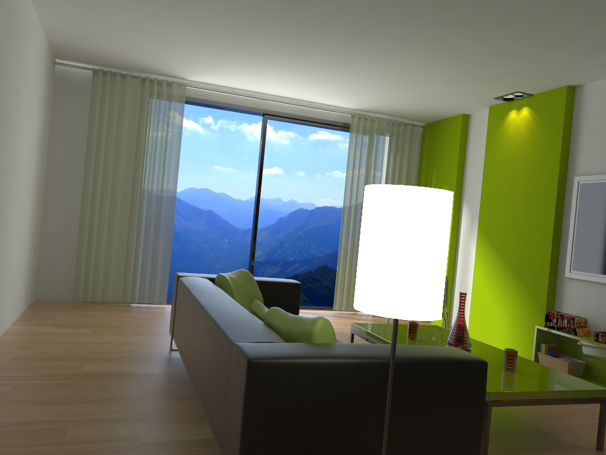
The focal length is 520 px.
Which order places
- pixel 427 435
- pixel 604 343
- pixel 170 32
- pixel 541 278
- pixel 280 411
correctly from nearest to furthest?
pixel 280 411 → pixel 427 435 → pixel 604 343 → pixel 170 32 → pixel 541 278

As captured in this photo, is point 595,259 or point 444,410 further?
point 595,259

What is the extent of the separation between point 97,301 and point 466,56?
4.54m

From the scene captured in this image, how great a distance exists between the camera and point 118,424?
267 cm

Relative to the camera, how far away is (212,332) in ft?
8.08

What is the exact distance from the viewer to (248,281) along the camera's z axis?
403 centimetres

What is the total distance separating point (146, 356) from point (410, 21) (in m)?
3.15

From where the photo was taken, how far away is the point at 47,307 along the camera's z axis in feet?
17.8

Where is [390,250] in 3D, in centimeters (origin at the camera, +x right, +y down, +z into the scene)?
(26, 7, 156)

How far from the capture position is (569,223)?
491 cm

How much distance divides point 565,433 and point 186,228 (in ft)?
33.7

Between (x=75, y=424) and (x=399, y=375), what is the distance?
168 cm

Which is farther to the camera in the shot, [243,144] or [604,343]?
[243,144]

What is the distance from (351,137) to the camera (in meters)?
6.83

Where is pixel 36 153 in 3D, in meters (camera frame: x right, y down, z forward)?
(-2.55, -0.70, 5.01)

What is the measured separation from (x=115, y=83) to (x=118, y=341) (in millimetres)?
3016

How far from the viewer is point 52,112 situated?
18.9 ft

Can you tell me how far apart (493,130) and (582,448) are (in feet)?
12.5

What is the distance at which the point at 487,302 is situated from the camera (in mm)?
5731

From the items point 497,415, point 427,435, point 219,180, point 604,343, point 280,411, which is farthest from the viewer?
point 219,180

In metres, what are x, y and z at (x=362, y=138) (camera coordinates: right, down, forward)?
(0.78, -1.17, 6.88)

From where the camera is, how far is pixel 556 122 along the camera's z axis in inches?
198

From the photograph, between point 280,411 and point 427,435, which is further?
point 427,435
